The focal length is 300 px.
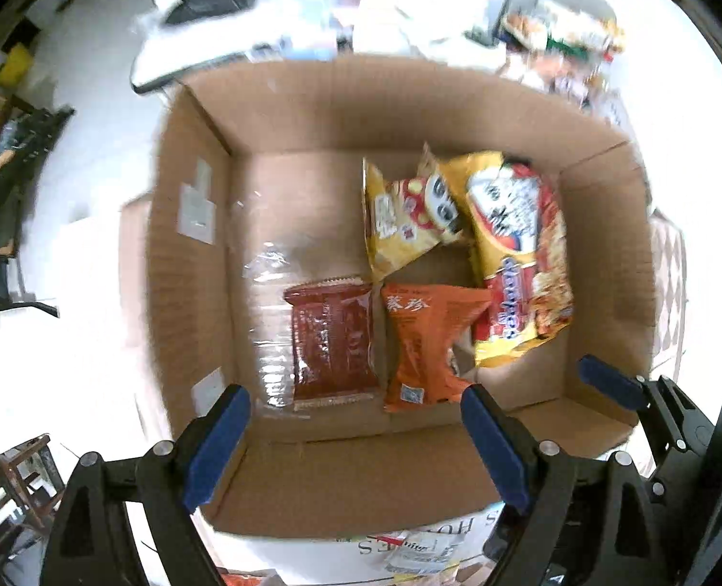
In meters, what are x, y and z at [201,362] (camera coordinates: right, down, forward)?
(-0.090, 0.039, 0.146)

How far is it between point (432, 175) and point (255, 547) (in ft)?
1.30

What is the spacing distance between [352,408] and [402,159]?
0.20 m

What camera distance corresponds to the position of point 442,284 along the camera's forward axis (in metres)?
0.22

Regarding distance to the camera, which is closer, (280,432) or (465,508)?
(465,508)

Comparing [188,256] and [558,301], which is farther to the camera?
[558,301]

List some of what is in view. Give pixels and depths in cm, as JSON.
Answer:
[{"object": "orange packet", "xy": [424, 343], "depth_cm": 18.9}, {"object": "yellow panda snack bag", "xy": [405, 219], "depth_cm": 18.8}, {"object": "open cardboard box", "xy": [193, 285], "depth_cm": 14.5}, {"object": "dark red packet", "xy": [333, 343], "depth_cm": 20.2}]

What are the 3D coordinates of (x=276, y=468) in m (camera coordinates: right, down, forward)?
(-0.058, 0.121, 0.172)

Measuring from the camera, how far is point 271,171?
0.672 ft

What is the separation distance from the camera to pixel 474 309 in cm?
19.4

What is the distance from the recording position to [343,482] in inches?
6.25

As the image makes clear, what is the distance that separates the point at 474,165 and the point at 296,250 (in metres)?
0.15

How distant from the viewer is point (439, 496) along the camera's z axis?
137 mm

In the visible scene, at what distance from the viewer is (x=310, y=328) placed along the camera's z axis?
20.1 centimetres

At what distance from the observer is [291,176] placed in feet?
0.68

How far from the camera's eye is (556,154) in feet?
0.65

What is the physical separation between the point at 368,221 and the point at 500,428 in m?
0.15

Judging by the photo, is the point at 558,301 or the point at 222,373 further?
the point at 558,301
